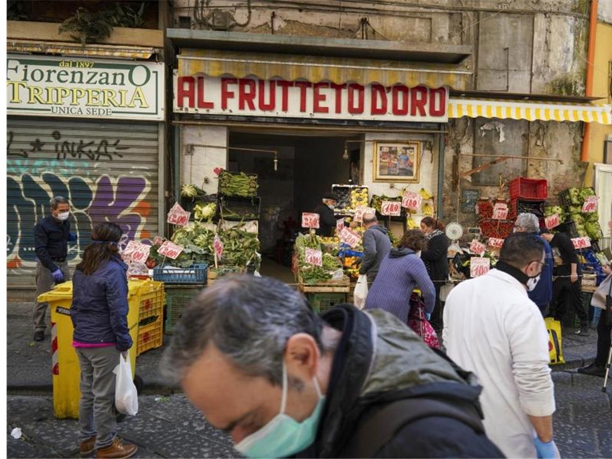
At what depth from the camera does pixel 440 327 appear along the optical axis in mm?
8391

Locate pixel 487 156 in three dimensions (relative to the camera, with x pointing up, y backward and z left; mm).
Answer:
(1550, -10875, -3840)

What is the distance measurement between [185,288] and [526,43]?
8.95 m

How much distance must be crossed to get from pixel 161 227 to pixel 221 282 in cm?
920

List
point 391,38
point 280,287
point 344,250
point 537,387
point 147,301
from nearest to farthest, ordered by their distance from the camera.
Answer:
point 280,287, point 537,387, point 147,301, point 344,250, point 391,38

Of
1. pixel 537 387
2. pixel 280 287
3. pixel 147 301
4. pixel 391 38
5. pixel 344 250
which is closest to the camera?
pixel 280 287

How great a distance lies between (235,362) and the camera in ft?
4.00

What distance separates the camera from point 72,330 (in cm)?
501

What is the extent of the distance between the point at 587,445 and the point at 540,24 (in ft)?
31.1

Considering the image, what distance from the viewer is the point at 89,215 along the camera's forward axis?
1000 cm

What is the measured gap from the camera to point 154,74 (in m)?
9.75

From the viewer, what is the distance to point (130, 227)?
397 inches

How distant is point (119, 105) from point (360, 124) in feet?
15.1

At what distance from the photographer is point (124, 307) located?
4363mm

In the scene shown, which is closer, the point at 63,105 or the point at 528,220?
the point at 528,220

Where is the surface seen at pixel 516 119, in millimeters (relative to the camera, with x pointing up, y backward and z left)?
(2341, -10928, -4465)

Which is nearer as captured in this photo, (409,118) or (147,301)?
(147,301)

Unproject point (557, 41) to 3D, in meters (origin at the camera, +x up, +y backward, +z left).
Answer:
(4.13, -11.33, -5.55)

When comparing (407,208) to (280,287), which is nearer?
(280,287)

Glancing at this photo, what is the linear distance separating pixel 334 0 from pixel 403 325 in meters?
10.4

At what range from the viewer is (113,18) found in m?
9.81

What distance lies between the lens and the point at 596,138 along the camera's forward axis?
38.2ft

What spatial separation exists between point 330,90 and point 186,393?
935 centimetres
